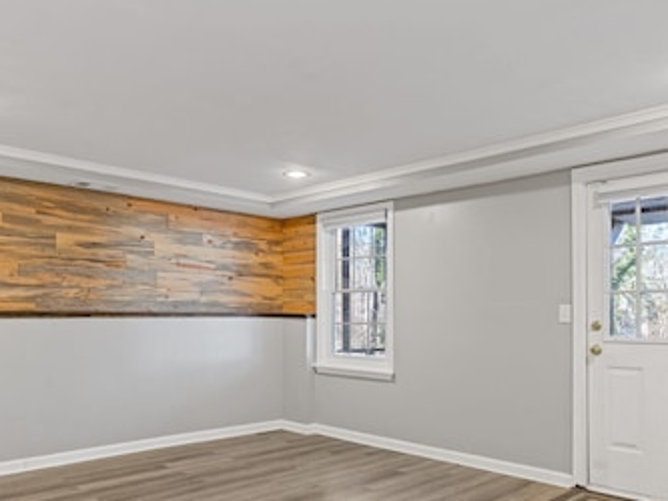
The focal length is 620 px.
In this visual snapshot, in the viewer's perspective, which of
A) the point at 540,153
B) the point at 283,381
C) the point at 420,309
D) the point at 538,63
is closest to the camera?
the point at 538,63

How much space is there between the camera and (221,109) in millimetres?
3582

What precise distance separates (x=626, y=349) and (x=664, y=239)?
0.76m

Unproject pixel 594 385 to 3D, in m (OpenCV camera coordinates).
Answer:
(1.80, 0.95, 4.28)

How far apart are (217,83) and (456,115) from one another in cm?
138

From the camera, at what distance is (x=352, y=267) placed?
629 cm

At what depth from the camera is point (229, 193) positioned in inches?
221

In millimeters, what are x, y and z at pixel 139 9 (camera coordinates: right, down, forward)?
(-750, -916, 2478)

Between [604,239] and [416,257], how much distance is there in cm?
158

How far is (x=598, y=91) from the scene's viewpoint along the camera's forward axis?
3.35 m

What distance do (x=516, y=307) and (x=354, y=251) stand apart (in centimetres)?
200

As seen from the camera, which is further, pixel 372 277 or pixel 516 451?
pixel 372 277

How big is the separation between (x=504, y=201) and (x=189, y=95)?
261cm

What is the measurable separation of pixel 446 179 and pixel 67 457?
3712 mm

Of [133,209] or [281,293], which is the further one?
[281,293]

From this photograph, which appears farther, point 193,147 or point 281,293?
point 281,293

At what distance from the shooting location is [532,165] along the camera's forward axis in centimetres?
446

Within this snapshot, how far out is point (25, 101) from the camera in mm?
3431

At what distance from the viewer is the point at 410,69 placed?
10.1 feet

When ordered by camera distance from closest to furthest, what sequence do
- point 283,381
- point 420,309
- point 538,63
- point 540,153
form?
point 538,63 → point 540,153 → point 420,309 → point 283,381

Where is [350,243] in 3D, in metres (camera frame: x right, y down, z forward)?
(0.16, -0.05, 6.35)

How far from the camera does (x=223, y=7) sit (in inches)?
97.2

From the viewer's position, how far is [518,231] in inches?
189
